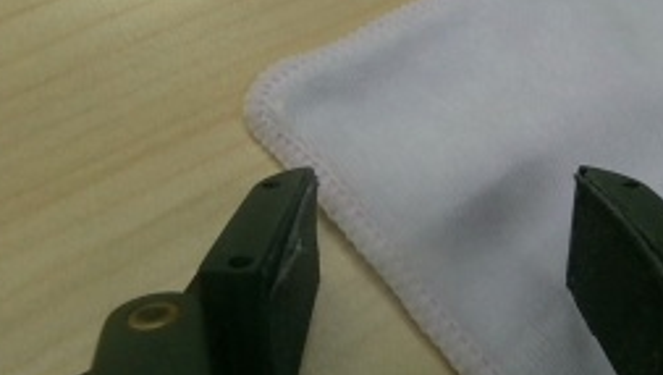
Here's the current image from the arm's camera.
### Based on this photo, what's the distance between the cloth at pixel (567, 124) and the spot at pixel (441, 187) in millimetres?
The Euclidean distance from the cloth at pixel (567, 124) to the spot at pixel (441, 187) measures 32 millimetres.

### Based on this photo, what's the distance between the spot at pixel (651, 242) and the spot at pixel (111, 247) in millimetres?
The Euclidean distance from the spot at pixel (651, 242) to the spot at pixel (111, 247) measures 93 millimetres.

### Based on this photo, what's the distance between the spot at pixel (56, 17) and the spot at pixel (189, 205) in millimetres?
The Euclidean distance from the spot at pixel (56, 17) to the spot at pixel (189, 205) measures 58 millimetres.

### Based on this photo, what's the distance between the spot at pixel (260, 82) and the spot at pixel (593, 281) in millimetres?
The Euclidean distance from the spot at pixel (260, 82) to the spot at pixel (593, 281) measures 83 millimetres.

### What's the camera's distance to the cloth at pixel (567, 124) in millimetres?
The distance between the lens and the cloth at pixel (567, 124) is 124 millimetres.

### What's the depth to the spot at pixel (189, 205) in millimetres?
In camera coordinates, the spot at pixel (189, 205) has a depth of 117 millimetres.

